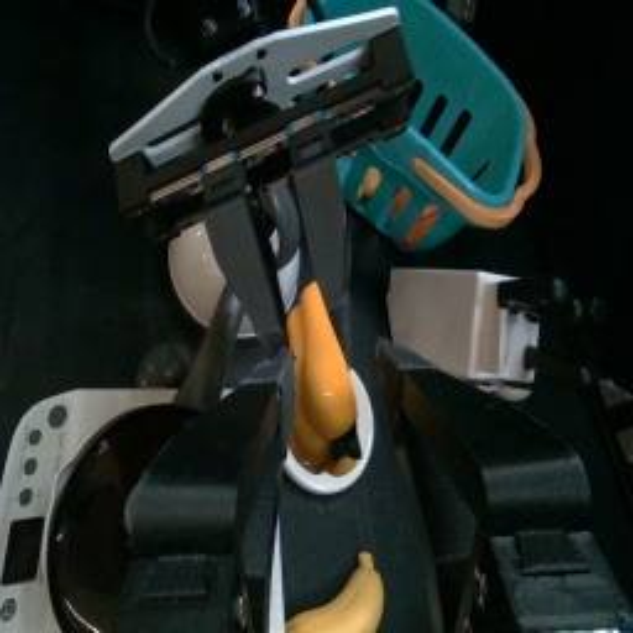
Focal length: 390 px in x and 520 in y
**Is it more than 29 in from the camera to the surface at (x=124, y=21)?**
no

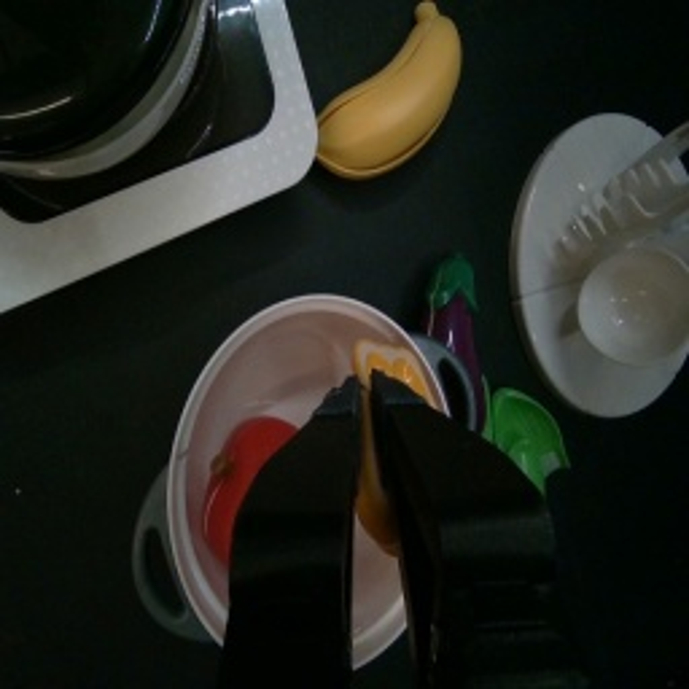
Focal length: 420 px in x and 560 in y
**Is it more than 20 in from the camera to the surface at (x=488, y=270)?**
no

